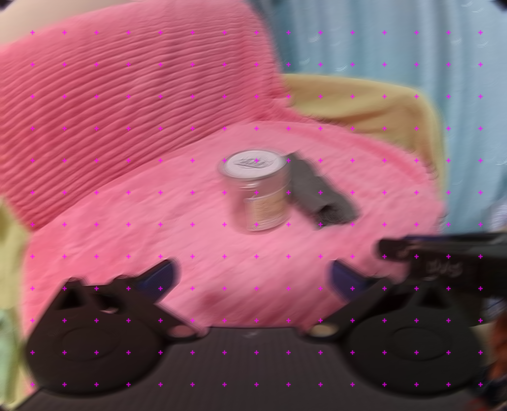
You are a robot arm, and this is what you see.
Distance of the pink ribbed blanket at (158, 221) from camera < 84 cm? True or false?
True.
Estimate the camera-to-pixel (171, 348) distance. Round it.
~5 cm.
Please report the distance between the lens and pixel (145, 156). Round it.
~51 cm.
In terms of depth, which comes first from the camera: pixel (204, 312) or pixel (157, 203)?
Pixel (204, 312).
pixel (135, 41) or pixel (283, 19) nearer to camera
Pixel (135, 41).
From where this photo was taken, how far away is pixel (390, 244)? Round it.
~17 cm.
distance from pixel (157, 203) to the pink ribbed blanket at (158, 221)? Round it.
~6 cm.
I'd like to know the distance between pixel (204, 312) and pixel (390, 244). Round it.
~19 cm.
